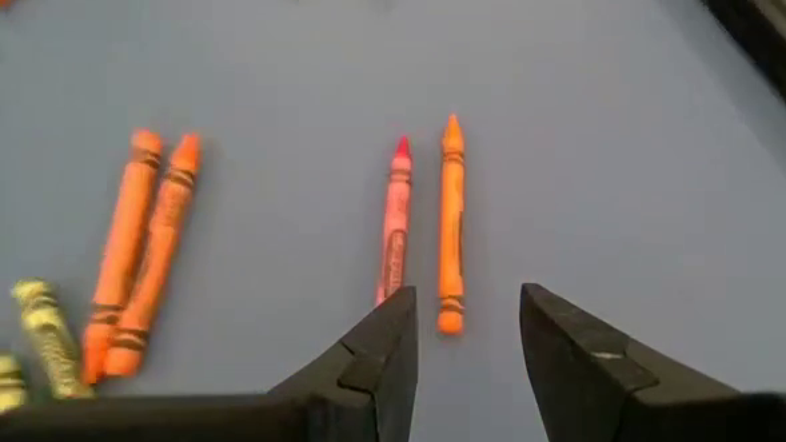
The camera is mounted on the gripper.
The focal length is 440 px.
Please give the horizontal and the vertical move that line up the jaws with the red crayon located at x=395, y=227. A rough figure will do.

2 centimetres to the left, 0 centimetres up

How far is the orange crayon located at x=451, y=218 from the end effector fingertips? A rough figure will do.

6 centimetres

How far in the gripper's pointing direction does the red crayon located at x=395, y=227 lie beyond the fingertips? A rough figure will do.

6 centimetres

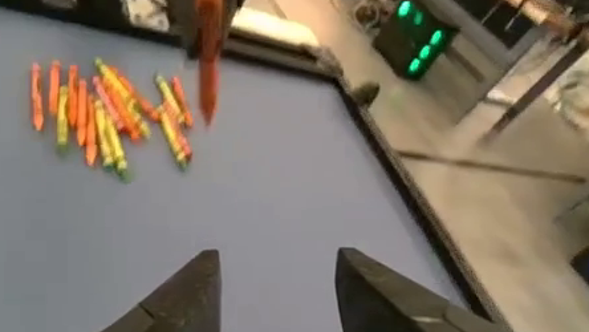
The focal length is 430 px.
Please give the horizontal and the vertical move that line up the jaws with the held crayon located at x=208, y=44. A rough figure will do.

2 centimetres to the left, 5 centimetres up

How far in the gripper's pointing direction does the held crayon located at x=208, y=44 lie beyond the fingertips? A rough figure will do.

8 centimetres

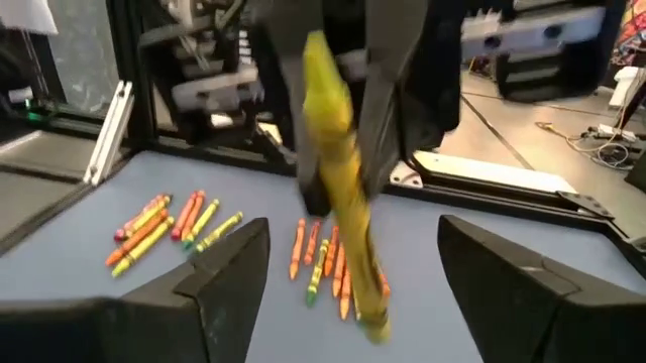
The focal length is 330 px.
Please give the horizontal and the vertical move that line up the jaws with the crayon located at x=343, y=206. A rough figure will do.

1 centimetre to the left, 2 centimetres up

